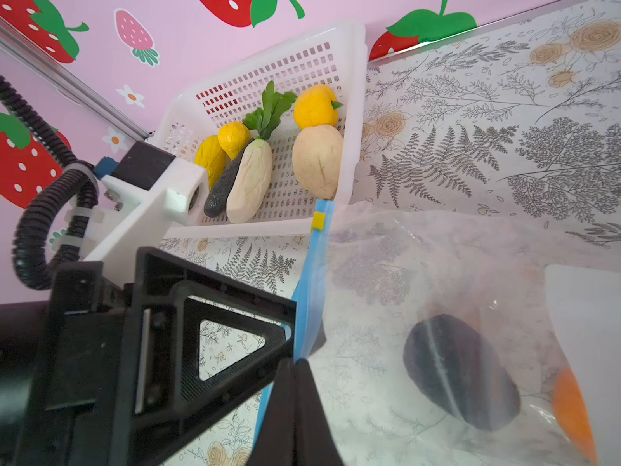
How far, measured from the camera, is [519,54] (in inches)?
12.69

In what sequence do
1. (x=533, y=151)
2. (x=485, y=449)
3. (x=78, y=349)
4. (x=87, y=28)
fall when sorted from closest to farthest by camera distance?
(x=78, y=349), (x=485, y=449), (x=533, y=151), (x=87, y=28)

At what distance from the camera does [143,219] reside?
0.133 meters

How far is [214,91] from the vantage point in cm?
42.7

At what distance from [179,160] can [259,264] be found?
0.236 m

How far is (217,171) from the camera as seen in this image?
1.456 feet

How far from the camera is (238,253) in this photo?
1.302ft

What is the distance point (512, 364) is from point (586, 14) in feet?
1.208

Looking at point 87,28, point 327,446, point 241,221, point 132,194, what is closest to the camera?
point 327,446

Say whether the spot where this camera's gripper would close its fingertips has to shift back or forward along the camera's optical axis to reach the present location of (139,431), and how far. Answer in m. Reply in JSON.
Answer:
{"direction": "back", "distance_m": 0.020}

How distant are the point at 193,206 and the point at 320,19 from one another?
39.1cm

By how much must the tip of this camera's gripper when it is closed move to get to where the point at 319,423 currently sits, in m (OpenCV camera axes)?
(0.009, -0.004, -0.028)

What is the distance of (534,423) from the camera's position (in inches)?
8.30

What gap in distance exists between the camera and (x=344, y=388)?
0.891 ft

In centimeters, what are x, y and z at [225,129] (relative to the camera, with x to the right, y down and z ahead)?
(-14.7, -16.5, 43.4)

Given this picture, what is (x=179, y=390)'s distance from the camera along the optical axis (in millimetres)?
86

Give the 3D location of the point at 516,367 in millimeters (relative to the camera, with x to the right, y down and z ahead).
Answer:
(166, 102, 224)

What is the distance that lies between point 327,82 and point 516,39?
232 millimetres

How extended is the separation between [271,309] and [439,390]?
8.03 inches

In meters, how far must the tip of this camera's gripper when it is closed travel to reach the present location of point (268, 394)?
0.069

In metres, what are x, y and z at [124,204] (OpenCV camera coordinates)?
(-0.104, -0.015, 0.139)

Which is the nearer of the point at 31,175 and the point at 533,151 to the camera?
the point at 533,151

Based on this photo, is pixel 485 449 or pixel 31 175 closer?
pixel 485 449

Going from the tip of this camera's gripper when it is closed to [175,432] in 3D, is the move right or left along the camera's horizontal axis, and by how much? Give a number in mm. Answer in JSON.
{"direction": "left", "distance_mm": 36}

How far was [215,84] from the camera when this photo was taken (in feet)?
1.365

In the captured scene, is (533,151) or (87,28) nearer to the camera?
(533,151)
